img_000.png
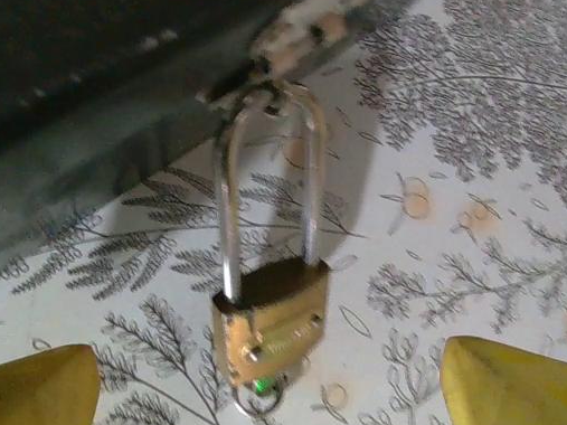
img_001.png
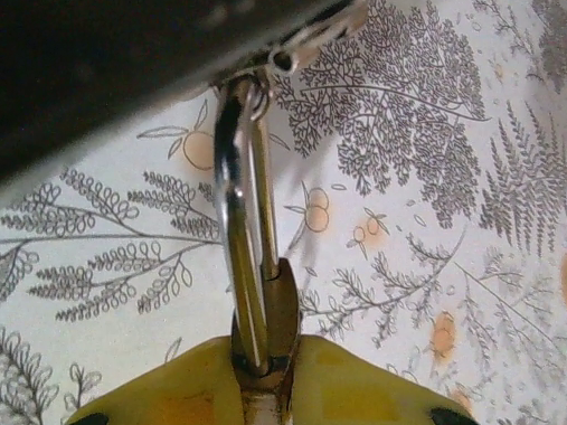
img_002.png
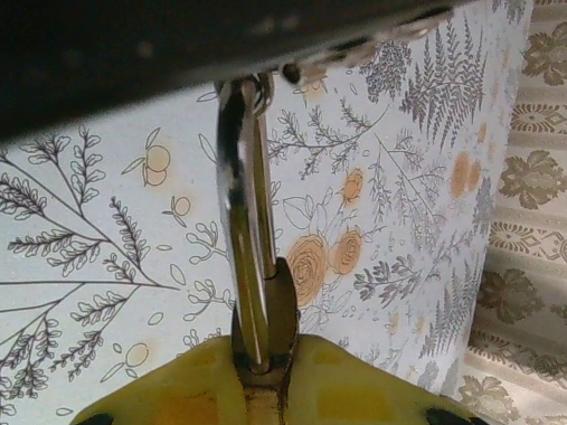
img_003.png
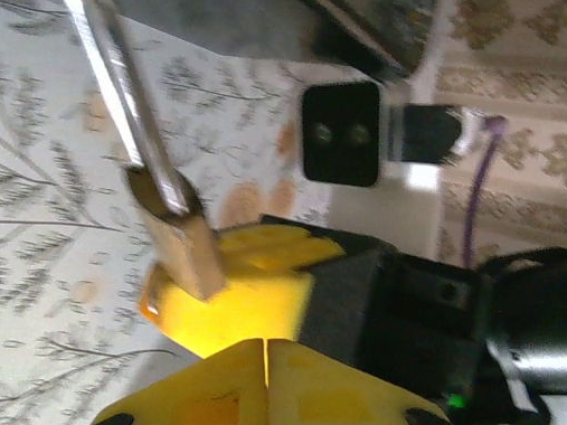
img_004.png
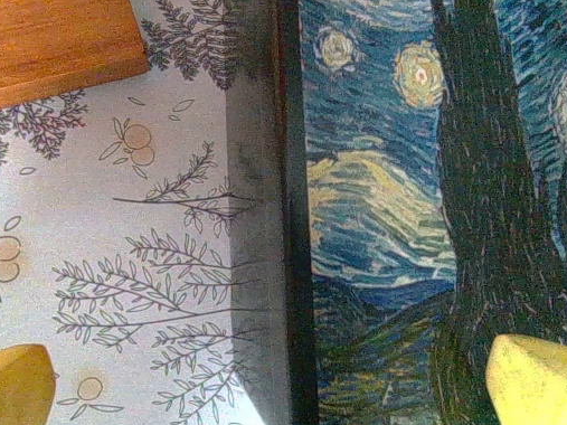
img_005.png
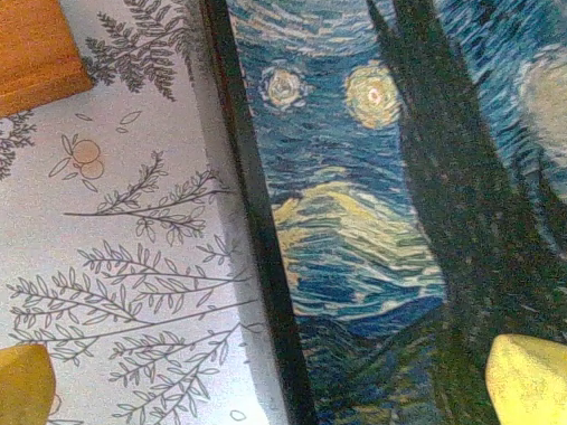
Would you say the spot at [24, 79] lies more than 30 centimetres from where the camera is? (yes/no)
No
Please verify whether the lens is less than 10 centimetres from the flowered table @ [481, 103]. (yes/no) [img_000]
No
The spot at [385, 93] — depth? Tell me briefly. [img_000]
Depth: 16.1 centimetres.
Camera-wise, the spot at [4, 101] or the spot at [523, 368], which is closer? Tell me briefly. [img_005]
The spot at [523, 368] is closest.
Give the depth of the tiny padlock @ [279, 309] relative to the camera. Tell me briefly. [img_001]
About 8.6 centimetres from the camera.
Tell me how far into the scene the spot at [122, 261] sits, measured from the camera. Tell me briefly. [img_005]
I'd say 16.6 centimetres.
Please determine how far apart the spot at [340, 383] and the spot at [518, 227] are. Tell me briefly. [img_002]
Close to 53.1 centimetres.
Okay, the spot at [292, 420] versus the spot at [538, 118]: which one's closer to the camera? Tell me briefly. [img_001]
It looks like the spot at [292, 420] is nearer.
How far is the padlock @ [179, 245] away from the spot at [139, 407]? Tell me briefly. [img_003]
Looks like 3.8 centimetres.
